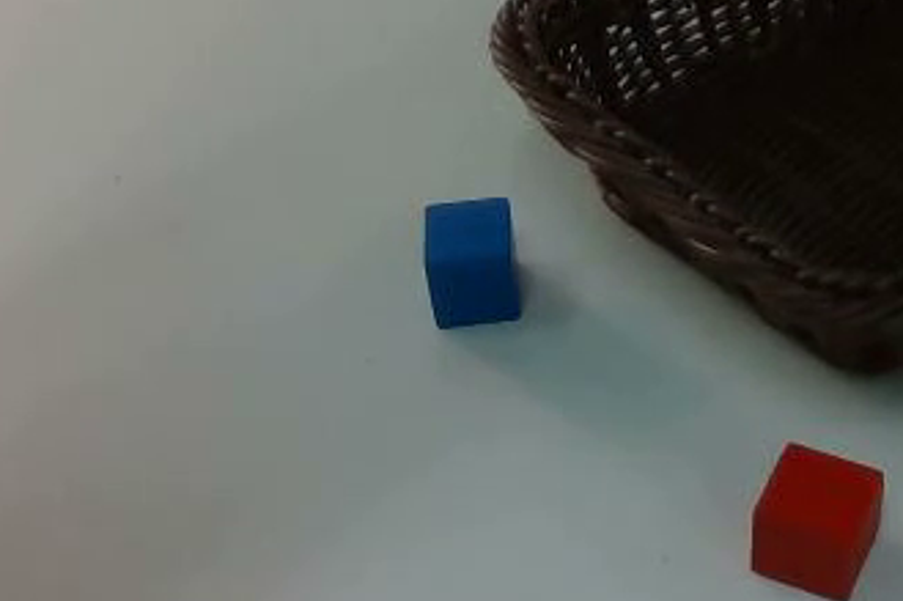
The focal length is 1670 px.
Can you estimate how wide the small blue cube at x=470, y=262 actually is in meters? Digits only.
0.028
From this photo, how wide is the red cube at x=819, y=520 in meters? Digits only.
0.034
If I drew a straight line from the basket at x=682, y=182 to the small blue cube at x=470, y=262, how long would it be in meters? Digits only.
0.076
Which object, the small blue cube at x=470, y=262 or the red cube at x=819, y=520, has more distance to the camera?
small blue cube
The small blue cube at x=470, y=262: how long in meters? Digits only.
0.040
